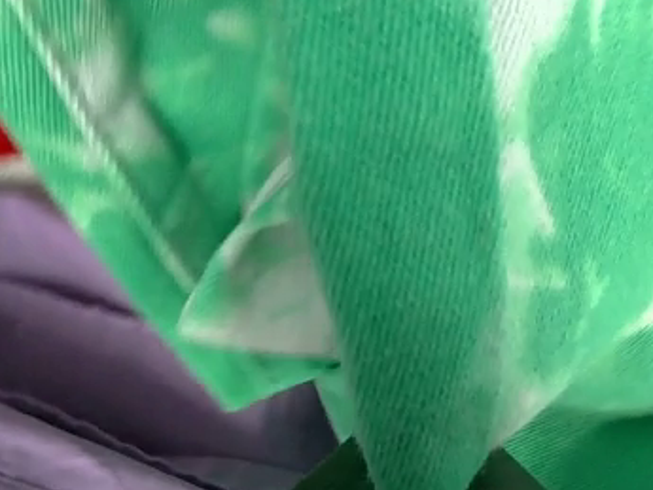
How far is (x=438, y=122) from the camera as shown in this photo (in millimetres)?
79

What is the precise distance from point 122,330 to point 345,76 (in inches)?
6.44

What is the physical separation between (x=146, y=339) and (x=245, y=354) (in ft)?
0.319

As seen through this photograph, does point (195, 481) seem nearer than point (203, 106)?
No

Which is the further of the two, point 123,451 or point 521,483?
point 123,451

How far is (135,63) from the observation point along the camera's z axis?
0.367 ft

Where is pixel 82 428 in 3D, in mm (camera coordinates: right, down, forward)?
(-73, 55, 230)

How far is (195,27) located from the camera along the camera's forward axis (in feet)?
0.359

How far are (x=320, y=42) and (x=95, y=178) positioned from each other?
5.1 centimetres

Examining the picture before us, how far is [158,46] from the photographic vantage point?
11.1 cm

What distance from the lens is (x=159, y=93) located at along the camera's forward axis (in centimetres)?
11.5

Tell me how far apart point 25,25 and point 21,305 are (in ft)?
0.444

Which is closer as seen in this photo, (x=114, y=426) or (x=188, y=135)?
(x=188, y=135)

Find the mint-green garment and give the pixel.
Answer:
(606, 180)

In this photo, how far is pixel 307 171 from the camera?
0.081 m

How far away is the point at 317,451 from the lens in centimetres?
23.5

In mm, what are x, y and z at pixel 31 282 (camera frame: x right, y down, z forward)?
(-84, 11, 224)

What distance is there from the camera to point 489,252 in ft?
0.270
